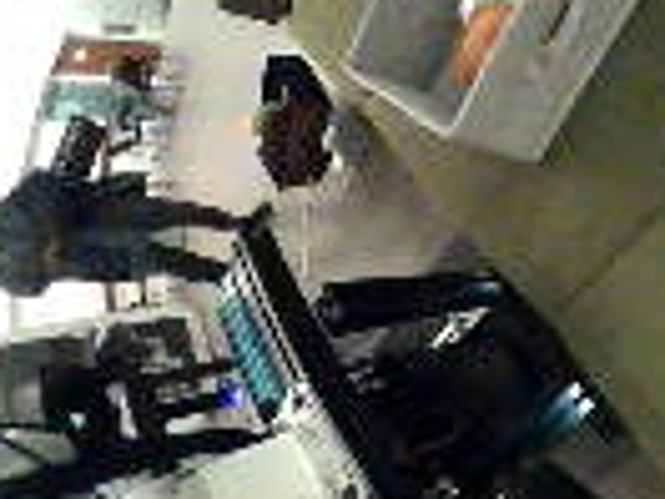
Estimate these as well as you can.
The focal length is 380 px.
Operator: Estimate how far point [466, 481] lies from point [249, 103] in the physical scene. Tell me briefly.
Robot: approx 2947 mm
Operator: Nearer to camera: point [466, 481], or point [460, 189]? Answer in a sentence.
Robot: The closer one is point [466, 481].
Operator: So how far away from us is point [254, 355] in this picture? Answer in a sentence.
Robot: It's roughly 525 mm from the lens.
